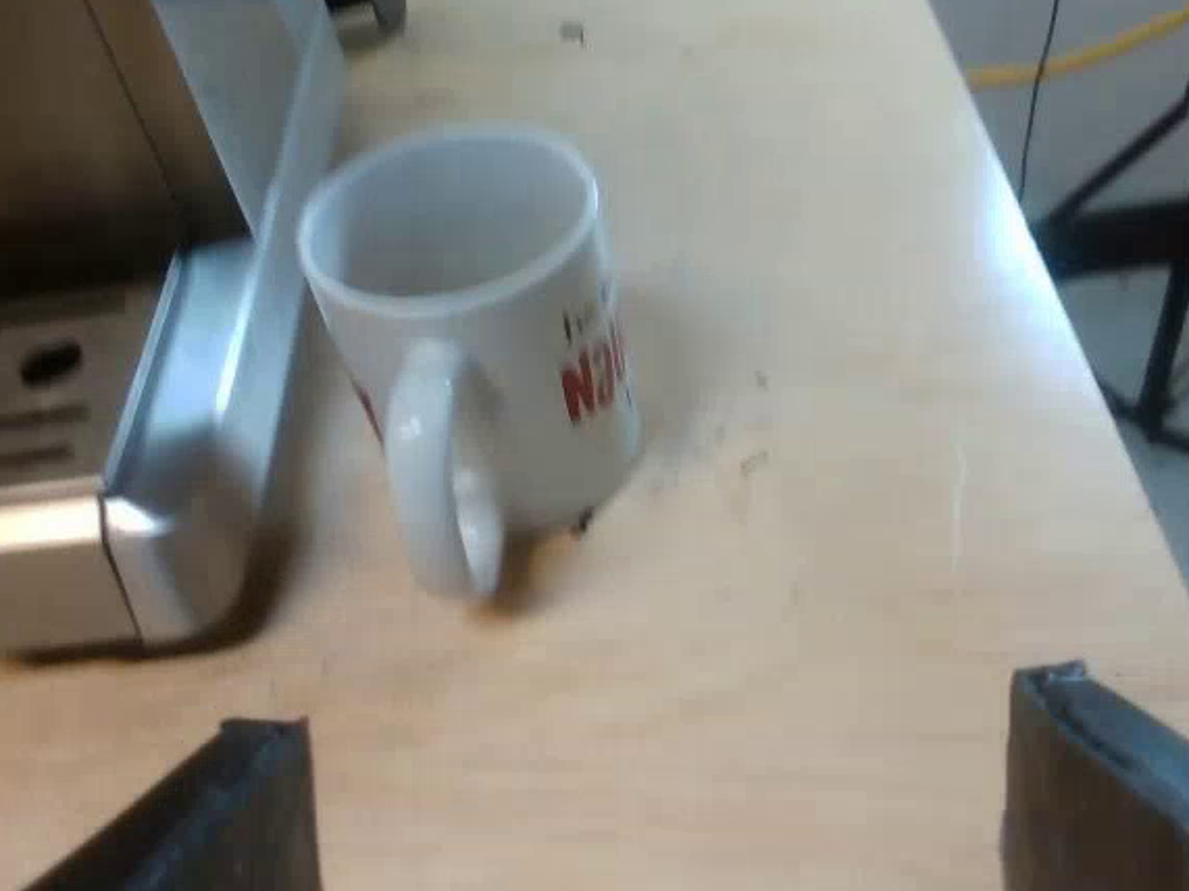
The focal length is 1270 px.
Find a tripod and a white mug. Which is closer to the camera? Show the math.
Tripod: pixel (1171, 311), depth ≈ 132.1 cm
White mug: pixel (482, 342), depth ≈ 32.7 cm
Comparison: 32.7 < 132.1
Closer to the camera: white mug
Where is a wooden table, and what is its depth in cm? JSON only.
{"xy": [825, 602], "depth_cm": 36.2}
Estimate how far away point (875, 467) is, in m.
0.39
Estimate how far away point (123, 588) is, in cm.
35.2
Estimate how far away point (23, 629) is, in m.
0.36
